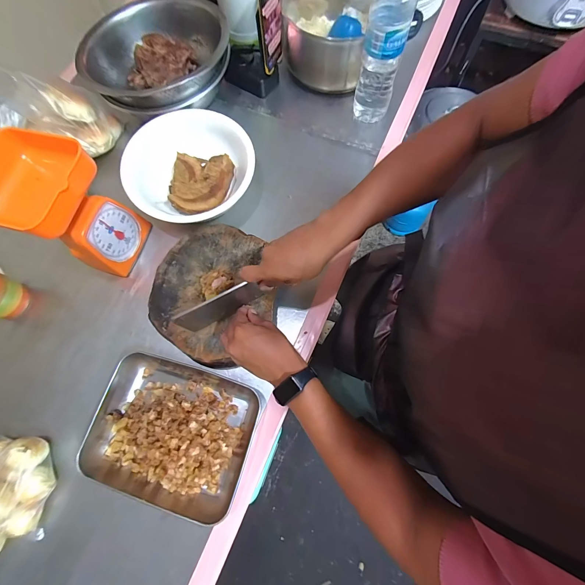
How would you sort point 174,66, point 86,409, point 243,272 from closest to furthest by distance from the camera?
1. point 243,272
2. point 86,409
3. point 174,66

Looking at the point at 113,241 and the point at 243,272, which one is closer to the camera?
the point at 243,272

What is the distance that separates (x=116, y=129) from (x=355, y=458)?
803 mm

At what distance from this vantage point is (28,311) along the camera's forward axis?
22.43 inches

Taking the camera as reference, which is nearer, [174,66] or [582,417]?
[582,417]

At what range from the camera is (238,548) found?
3.971ft

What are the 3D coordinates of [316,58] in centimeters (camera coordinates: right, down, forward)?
(4.9, -47.7, 57.9)

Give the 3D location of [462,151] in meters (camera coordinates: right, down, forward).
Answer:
(0.183, -0.152, 0.305)

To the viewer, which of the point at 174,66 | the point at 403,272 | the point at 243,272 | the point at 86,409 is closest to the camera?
the point at 403,272

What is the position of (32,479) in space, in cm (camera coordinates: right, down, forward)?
(-40.0, 28.9, 43.7)

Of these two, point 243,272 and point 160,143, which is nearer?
point 243,272

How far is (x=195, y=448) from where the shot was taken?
0.437 m

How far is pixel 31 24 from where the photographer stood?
1.296 m

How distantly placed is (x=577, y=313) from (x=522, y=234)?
74 mm

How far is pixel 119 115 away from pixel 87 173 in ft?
1.147

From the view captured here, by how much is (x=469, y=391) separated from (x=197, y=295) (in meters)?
0.427

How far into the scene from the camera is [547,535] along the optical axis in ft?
0.528

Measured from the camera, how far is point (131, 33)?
2.103 feet

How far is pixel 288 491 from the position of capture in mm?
1265

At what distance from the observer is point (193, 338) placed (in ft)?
1.580

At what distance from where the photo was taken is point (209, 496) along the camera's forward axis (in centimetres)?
44.1

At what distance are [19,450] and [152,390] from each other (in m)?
0.194

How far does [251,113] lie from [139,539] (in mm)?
855
